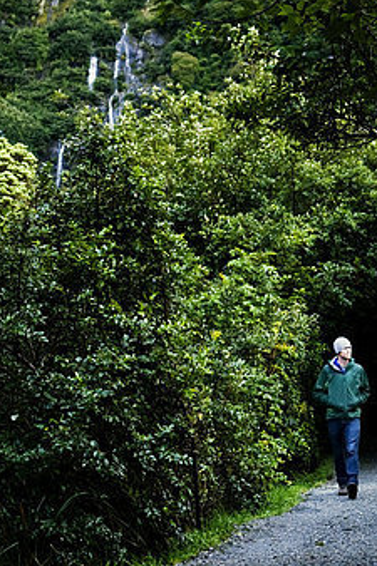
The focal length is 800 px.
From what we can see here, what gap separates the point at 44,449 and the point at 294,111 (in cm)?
340

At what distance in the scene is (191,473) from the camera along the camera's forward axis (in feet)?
26.6

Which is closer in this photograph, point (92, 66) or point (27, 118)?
point (27, 118)

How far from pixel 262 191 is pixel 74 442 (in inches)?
479

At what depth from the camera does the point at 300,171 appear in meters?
18.8

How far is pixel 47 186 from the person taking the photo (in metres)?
8.19

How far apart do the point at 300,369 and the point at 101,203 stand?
8.18 metres

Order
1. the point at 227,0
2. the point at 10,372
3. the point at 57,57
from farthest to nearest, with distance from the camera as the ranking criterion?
1. the point at 57,57
2. the point at 10,372
3. the point at 227,0

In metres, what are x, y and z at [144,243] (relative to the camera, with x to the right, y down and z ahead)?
(-0.43, -0.39, 7.89)

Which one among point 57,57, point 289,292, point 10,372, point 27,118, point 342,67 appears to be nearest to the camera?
point 342,67

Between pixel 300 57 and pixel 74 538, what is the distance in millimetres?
4141

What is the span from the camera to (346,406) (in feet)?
34.3

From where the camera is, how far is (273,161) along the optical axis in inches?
719

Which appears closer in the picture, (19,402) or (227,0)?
(227,0)

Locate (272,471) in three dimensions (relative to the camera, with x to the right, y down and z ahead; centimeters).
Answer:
(110, 246, 1057)

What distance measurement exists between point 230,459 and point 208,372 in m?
1.81

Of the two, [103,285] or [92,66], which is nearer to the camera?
[103,285]

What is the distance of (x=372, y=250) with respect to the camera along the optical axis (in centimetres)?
1920

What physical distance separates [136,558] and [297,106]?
13.9 feet

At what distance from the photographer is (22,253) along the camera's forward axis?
7.35 metres

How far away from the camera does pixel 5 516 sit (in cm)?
657

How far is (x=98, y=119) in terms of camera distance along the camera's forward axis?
845 centimetres

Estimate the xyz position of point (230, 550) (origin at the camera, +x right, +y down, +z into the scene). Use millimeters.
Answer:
(392, 2468, 7541)
